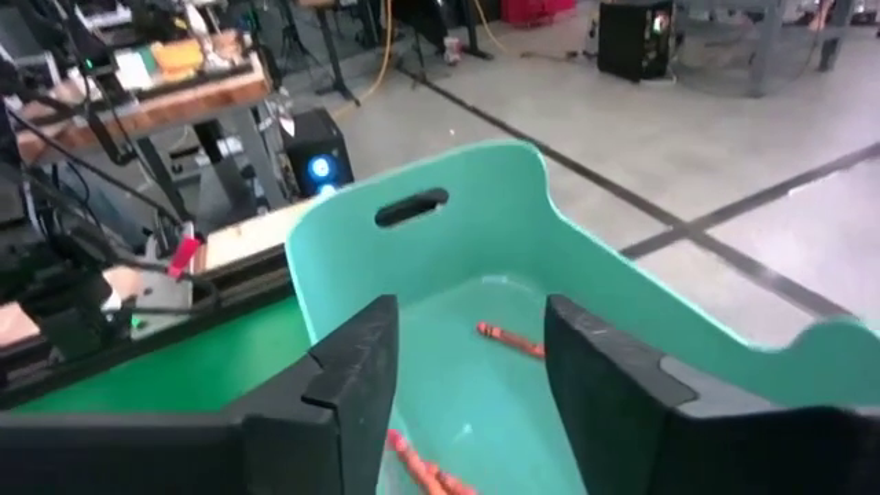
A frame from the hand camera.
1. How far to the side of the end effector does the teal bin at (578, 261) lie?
right 9 centimetres
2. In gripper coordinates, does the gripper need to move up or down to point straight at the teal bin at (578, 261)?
down
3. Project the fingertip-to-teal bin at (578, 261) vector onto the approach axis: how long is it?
19 centimetres
